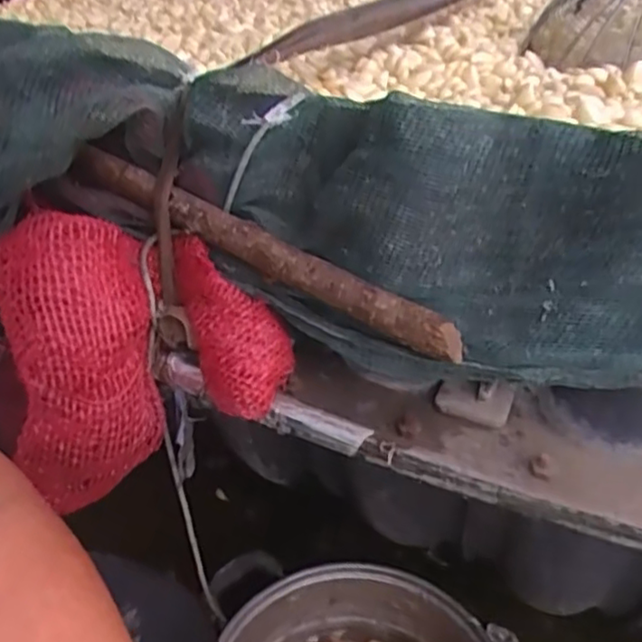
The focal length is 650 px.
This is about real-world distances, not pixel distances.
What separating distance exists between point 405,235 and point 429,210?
0.020 metres

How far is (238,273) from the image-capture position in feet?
1.403

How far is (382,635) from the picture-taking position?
2.360ft

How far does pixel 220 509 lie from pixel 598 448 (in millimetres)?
679

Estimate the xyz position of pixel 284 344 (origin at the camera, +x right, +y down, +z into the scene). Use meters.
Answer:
(-0.023, 0.015, 0.411)

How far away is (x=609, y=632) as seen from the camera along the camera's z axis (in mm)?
805

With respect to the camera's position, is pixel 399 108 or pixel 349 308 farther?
pixel 349 308

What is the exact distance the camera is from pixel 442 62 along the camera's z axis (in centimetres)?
70.5

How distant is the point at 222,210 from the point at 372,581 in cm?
44.6

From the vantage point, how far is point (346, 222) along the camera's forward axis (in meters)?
0.396

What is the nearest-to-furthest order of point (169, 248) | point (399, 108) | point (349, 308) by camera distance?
point (399, 108)
point (349, 308)
point (169, 248)

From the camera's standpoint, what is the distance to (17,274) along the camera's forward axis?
391mm

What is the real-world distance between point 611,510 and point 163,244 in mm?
315

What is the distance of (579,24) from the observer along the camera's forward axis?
0.820 meters

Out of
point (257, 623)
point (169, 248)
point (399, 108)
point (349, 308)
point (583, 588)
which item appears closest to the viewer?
point (399, 108)

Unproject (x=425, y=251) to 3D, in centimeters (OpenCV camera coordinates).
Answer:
(6.1, -4.0, 37.9)

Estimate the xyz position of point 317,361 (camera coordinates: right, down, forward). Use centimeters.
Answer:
(-0.2, 2.8, 45.9)

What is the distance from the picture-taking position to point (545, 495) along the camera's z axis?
0.364 m

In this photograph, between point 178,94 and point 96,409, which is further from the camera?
point 178,94

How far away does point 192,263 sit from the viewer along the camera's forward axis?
0.422 metres

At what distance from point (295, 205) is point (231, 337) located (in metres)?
0.098

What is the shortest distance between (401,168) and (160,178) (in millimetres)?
165

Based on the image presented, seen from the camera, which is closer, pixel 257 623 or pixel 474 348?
pixel 474 348
